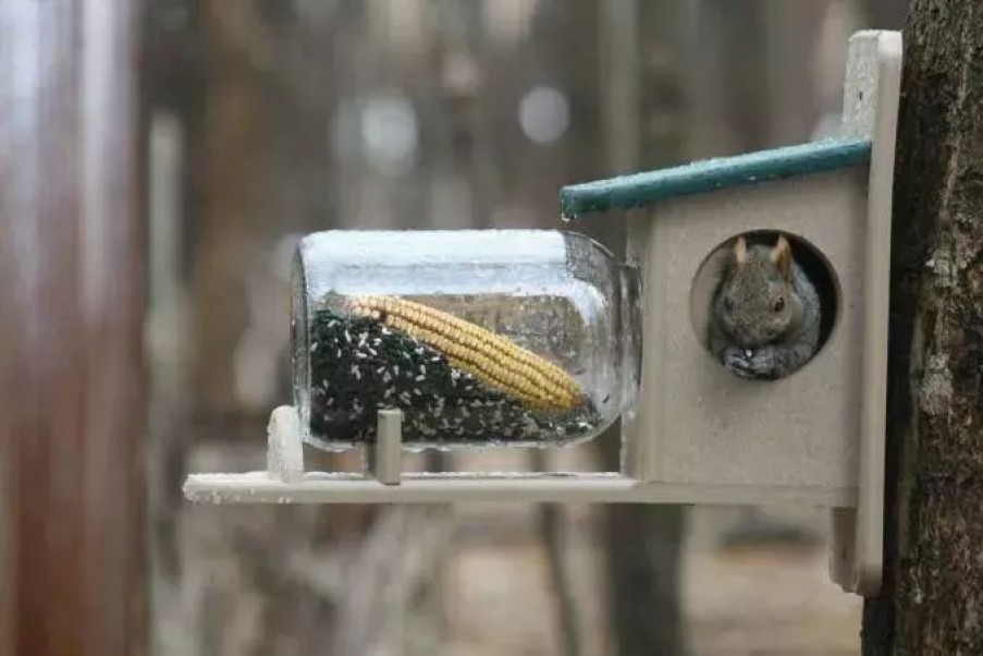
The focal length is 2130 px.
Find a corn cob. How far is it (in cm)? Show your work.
Pixel: (476, 351)
Endpoints: (349, 299), (580, 401)
Size in pixels = √((580 - 349)² + (401 - 299)²) = 253 px
Actual size ≈ 18.0 cm
Distance from the camera = focal length · actual size / size in pixels = 2130 · 18.0 / 253 = 151.5 cm
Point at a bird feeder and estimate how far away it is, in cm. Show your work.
Pixel: (609, 342)
Endpoints: (189, 478), (886, 288)
Size in pixels = √((886 - 189)² + (478 - 288)²) = 722 px
Actual size ≈ 52.1 cm
Distance from the camera = focal length · actual size / size in pixels = 2130 · 52.1 / 722 = 153.7 cm
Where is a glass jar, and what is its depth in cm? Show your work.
Pixel: (461, 335)
Endpoints: (291, 331), (637, 338)
Size in pixels = √((637 - 291)² + (338 - 331)²) = 346 px
Actual size ≈ 25.0 cm
Distance from the camera = focal length · actual size / size in pixels = 2130 · 25.0 / 346 = 153.9 cm
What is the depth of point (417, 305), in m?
1.521
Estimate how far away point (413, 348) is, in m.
1.507
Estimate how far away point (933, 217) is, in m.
1.517
